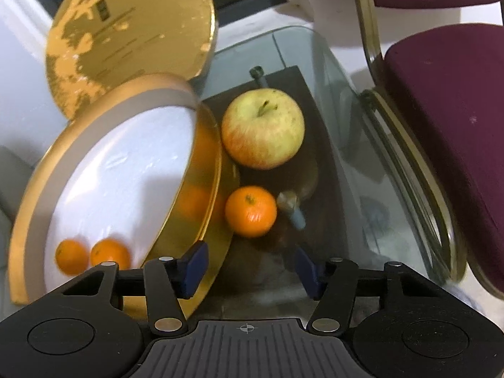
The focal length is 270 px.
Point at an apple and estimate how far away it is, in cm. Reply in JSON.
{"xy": [263, 122], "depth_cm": 22.5}
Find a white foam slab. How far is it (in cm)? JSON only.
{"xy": [120, 194], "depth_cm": 32.1}
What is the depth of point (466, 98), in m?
0.220
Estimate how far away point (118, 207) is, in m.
0.310
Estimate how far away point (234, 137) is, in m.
0.233
